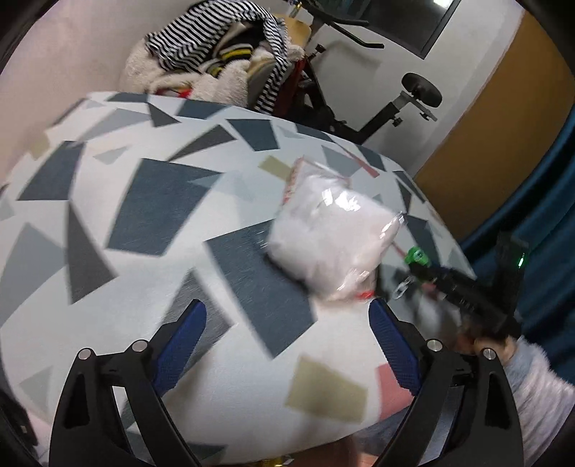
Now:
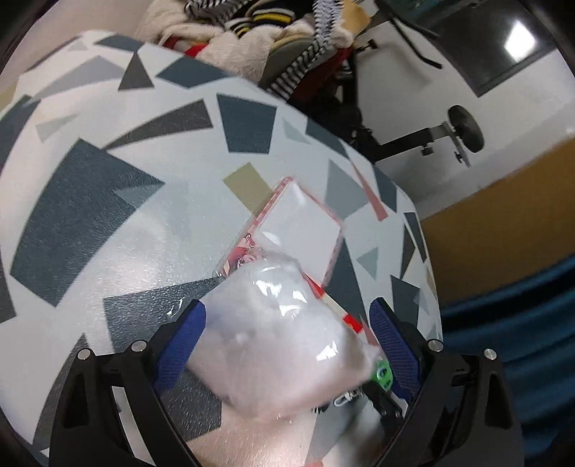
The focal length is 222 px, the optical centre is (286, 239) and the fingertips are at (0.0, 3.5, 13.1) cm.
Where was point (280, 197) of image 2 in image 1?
[299, 169]
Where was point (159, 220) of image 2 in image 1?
[229, 193]
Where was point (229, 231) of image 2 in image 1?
[276, 192]
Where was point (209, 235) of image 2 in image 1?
[264, 196]
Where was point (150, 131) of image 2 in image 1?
[195, 147]
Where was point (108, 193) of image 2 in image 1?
[184, 183]
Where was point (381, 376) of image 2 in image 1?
[419, 257]
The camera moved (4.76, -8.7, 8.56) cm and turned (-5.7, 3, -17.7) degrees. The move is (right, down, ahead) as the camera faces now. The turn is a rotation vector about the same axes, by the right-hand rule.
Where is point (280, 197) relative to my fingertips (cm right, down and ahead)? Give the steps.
In image 1: (299, 169)
Lens distortion: small
Corrected for the turn = (299, 169) rotated by (5.7, -3, 17.7) degrees = (313, 150)
Shift in y = 150 − 197 = -47 px
Pixels from centre = 150 − 239 = -89 px
Depth = (focal length × move down − pixels from centre × move ahead) / shift = (222 × (-8.7) − (-89) × 8.56) / (-47) = (-1931.4 − (-761.84)) / (-47) = -1169.56 / (-47) = 24.9 cm
Right of the camera = (x − centre x) × depth / focal length = (280 − 286) × 24.9 / 222 = -0.7 cm
Down from the camera = (y − centre y) × depth / focal length = (197 − 239) × 24.9 / 222 = -4.7 cm
Offset = (right, down, depth) − fingertips = (-0.7, -4.7, 24.9) − (0.0, 3.5, 13.1) = (-0.7, -8.2, 11.8) cm
If I closed now, would that point be between the fingertips? no
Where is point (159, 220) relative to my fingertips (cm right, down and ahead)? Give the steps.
In image 1: (229, 193)
Lens distortion: too large to triangulate
Depth ≈ 16.4 cm
Right of the camera ≈ -10.6 cm
Down from the camera ≈ -1.5 cm
Offset = (right, down, depth) − fingertips = (-10.6, -1.5, 16.4) − (0.0, 3.5, 13.1) = (-10.6, -5.0, 3.3) cm
If I closed now, would that point be between the fingertips? no
